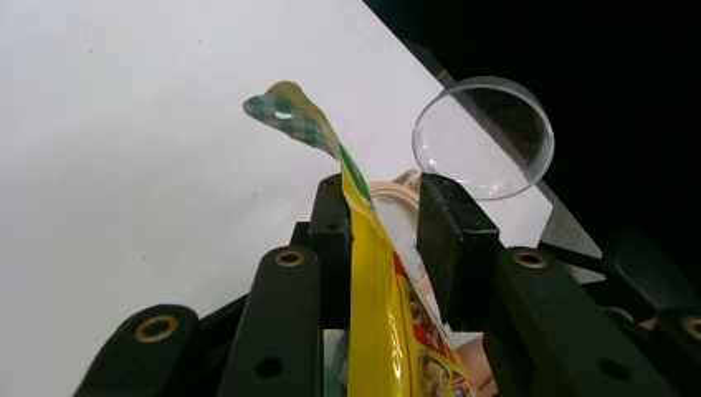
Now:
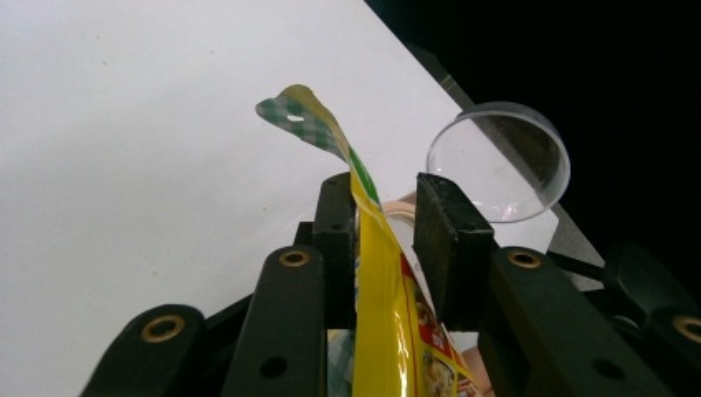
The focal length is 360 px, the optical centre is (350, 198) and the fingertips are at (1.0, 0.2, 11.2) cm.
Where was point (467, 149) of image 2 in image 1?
[451, 127]
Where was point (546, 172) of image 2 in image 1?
[531, 148]
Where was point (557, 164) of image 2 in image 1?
[542, 139]
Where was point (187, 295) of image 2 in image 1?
[177, 279]
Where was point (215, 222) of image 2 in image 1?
[205, 208]
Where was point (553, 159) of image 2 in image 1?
[537, 134]
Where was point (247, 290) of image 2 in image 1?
[238, 274]
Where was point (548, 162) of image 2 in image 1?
[532, 138]
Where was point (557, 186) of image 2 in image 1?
[542, 162]
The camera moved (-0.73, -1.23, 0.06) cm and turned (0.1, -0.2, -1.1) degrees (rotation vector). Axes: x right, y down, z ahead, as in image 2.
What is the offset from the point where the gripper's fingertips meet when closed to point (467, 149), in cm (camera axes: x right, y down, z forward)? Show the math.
Match in image 1: (451, 127)
Lens distortion: small
With the camera's turn undone = (451, 127) rotated by (-0.1, 0.2, 1.1) degrees = (454, 130)
Parallax in y = 130 - 149 = -19 px
Pixels from centre = 130 - 198 = -68 px
Depth = (focal length * move down - pixels from centre * move ahead) / parallax = (360 * (-1.23) - (-68) * 0.06) / (-19) = (-442.8 - (-4.08)) / (-19) = -438.72 / (-19) = 23.1 cm
Right of the camera = (x - centre x) * depth / focal length = (467 - 350) * 23.1 / 360 = 7.5 cm
Down from the camera = (y - centre y) * depth / focal length = (149 - 198) * 23.1 / 360 = -3.1 cm
Offset = (right, down, depth) - fingertips = (7.5, -3.1, 23.1) - (1.0, 0.2, 11.2) = (6.5, -3.3, 11.9) cm
Between the fingers? no
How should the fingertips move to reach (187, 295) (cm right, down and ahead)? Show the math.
Match in image 1: (177, 279)
Lens distortion: small
With the camera's turn undone = (177, 279) rotated by (-0.1, 0.2, 1.1) degrees = (177, 276)
Parallax in y = 276 - 295 = -19 px
Pixels from centre = 276 - 198 = 78 px
Depth = (focal length * move down - pixels from centre * move ahead) / parallax = (360 * (-1.23) - 78 * 0.06) / (-19) = (-442.8 - 4.68) / (-19) = -447.48 / (-19) = 23.6 cm
Right of the camera = (x - centre x) * depth / focal length = (187 - 350) * 23.6 / 360 = -10.7 cm
Down from the camera = (y - centre y) * depth / focal length = (295 - 198) * 23.6 / 360 = 6.4 cm
Offset = (right, down, depth) - fingertips = (-10.7, 6.4, 23.6) - (1.0, 0.2, 11.2) = (-11.7, 6.2, 12.4) cm
Between the fingers? no
